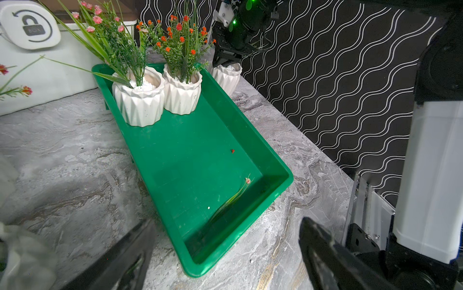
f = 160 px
If you want to line up with the orange-flowered potted gypsophila at <180, 42>, is it a left or a right move?
a: right
b: left
b
In the approach direction, what's the distance between the fingertips and the orange-flowered potted gypsophila at <180, 42>?
a: 26.5cm
b: 56.0cm
c: 12.5cm
a
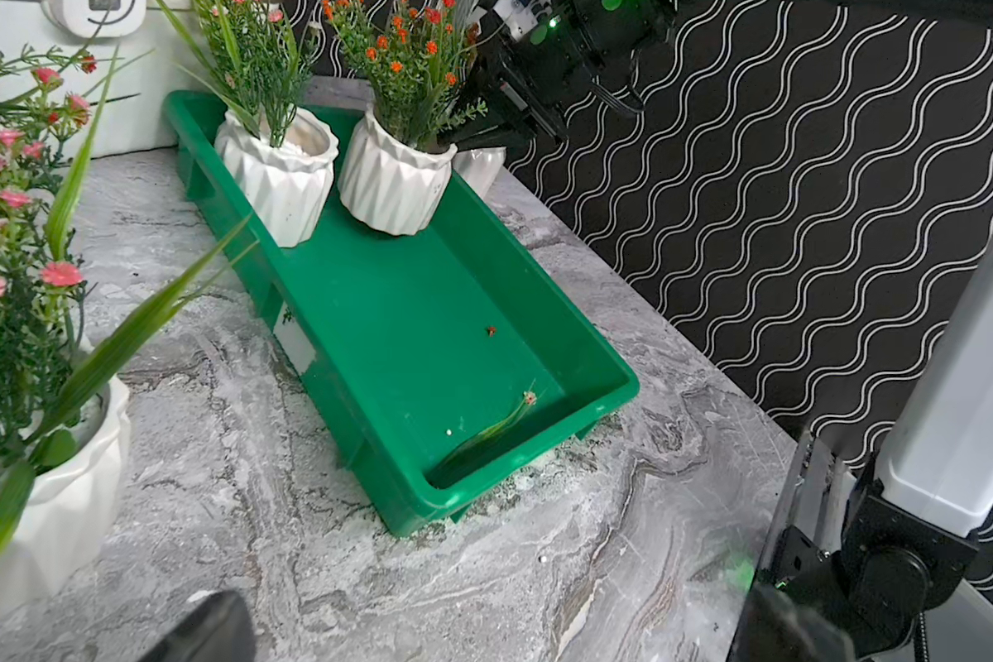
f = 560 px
If you want to line up with the orange-flowered potted gypsophila at <413, 52>, is it a left or a right move?
a: right
b: left
b
In the approach direction, what's the distance between the fingertips and the orange-flowered potted gypsophila at <413, 52>?
a: 70.3cm
b: 194.0cm
c: 42.3cm
d: 116.8cm
c
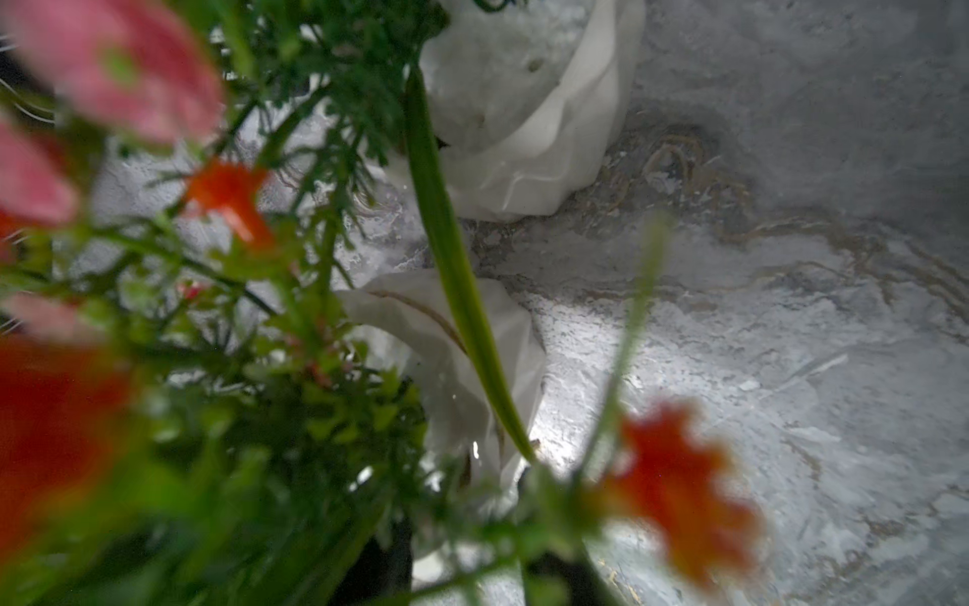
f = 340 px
If you want to line up with the white pot at <570, 116>, is it a left or a right move?
a: right
b: left
a
In the approach direction, what's the distance between the fingertips and the white pot at <570, 116>, in cm?
2.7cm.
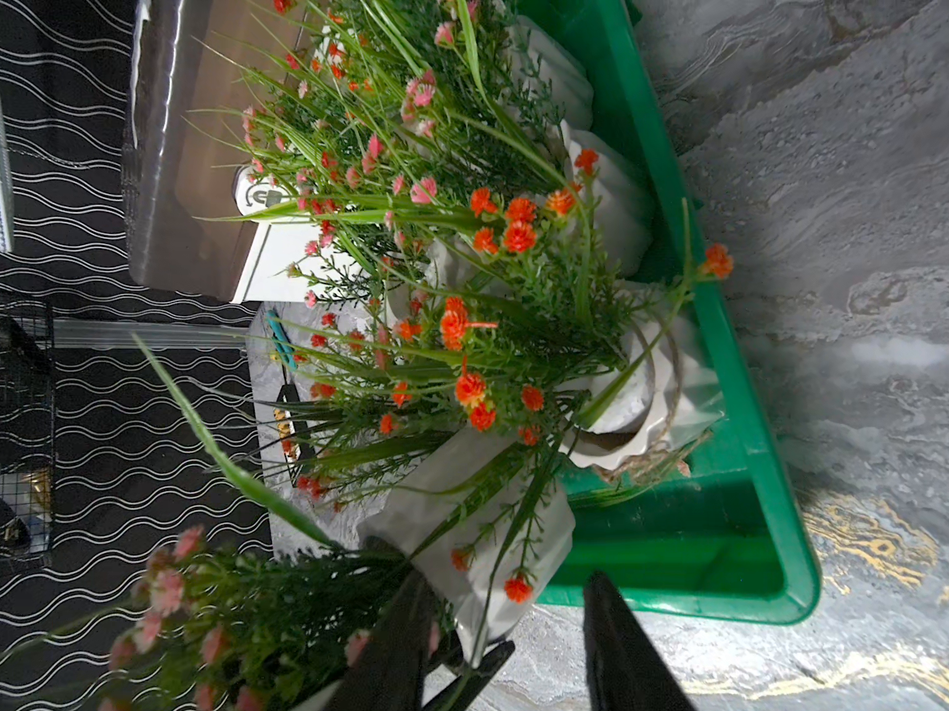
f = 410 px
If you want to line up with the green storage box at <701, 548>, is it a left or a right move?
a: left
b: right
b
In the approach direction, what's the distance between the fingertips and the green storage box?
a: 10.3cm
b: 22.6cm
a
